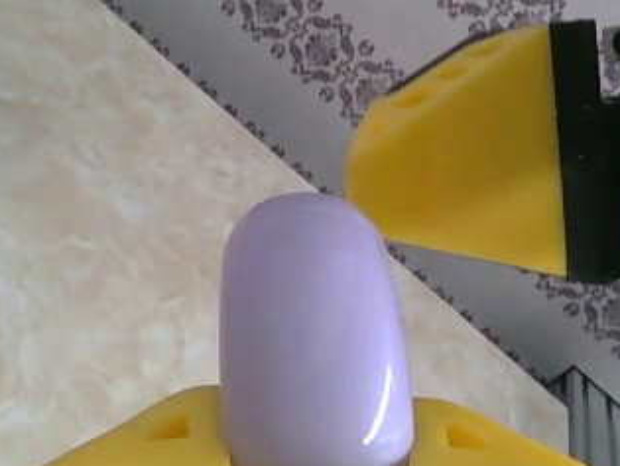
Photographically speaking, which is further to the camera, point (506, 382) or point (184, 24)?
point (184, 24)

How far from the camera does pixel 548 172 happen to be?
17.1 centimetres

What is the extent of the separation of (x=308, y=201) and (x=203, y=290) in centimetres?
40.6

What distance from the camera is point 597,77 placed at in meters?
0.17

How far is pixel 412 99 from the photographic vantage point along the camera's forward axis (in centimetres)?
16.5

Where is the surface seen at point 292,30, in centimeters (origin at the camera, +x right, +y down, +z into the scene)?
(-1.6, -18.0, 67.6)

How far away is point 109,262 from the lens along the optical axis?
0.45m

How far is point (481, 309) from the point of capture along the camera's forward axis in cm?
73.6

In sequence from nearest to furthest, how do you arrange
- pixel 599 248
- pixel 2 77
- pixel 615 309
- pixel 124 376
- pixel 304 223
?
pixel 304 223 < pixel 599 248 < pixel 124 376 < pixel 2 77 < pixel 615 309

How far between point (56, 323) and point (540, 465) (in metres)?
0.36

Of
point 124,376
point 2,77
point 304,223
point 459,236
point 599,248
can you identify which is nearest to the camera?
point 304,223

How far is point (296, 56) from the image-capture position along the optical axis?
0.69 metres

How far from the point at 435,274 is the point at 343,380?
2.199 ft

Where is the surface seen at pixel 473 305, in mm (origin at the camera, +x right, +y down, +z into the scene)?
(154, 67, 738)

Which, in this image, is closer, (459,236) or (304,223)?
(304,223)

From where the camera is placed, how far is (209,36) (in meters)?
0.70

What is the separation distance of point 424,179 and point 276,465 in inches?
3.58

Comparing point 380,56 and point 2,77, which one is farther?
point 380,56

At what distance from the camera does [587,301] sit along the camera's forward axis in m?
0.70

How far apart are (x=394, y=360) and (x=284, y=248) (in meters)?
0.02

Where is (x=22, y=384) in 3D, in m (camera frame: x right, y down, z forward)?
(-0.134, 0.070, 0.368)

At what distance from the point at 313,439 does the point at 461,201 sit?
0.312ft

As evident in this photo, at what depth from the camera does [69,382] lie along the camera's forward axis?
0.38 metres
